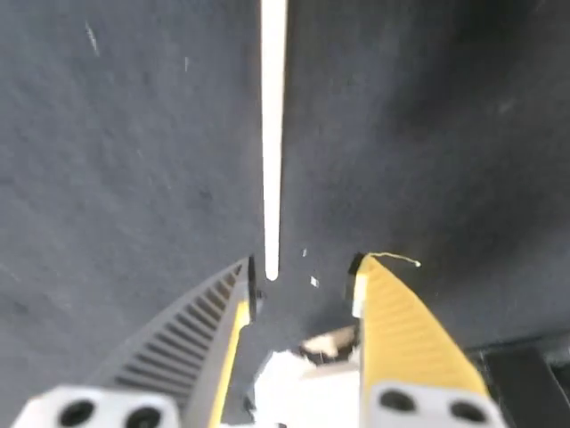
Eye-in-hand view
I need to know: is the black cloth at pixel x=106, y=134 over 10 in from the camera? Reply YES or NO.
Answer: NO
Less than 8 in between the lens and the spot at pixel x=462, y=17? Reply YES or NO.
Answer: YES
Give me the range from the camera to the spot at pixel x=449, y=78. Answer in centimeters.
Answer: Approximately 13 cm.
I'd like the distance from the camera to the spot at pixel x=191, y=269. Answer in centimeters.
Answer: The depth is 19 cm.
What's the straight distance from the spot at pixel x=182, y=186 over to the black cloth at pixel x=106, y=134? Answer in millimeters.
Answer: Estimated: 32 mm.
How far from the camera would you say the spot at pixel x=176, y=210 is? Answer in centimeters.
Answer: 16 cm, roughly.
